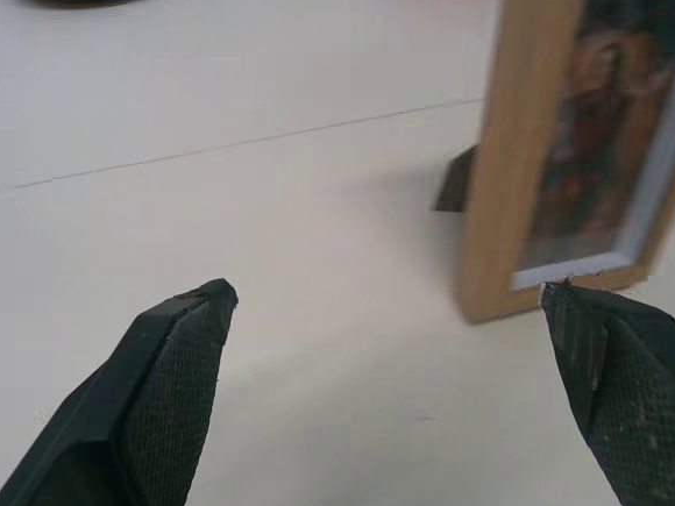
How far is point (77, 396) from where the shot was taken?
0.199ft

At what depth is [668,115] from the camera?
0.564 ft

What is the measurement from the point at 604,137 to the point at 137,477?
18.4cm

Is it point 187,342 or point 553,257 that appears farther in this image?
point 553,257

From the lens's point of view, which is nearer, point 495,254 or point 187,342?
point 187,342

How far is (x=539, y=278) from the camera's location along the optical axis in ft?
0.664

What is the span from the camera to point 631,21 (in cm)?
14.6

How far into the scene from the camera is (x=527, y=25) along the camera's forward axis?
14.0 centimetres

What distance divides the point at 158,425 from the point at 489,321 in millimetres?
175

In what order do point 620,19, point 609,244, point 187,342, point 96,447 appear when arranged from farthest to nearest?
point 609,244, point 620,19, point 187,342, point 96,447

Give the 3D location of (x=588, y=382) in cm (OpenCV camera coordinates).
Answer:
(4.5, 2.3, 7.9)

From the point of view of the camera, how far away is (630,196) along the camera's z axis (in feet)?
0.625

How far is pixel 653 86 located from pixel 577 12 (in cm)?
5.0

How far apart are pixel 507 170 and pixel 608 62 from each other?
1.87 inches

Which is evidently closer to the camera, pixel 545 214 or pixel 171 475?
pixel 171 475

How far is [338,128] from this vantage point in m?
0.313

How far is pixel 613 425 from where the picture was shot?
0.234ft

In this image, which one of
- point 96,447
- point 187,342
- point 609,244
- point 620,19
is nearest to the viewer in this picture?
point 96,447

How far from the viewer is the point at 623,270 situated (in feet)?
0.700

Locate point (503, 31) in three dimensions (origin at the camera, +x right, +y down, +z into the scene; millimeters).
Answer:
(55, -73, 149)

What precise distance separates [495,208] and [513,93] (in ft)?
0.143

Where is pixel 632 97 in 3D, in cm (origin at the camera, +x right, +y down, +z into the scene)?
(10.8, -5.7, 16.3)

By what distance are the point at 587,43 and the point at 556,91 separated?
16 mm
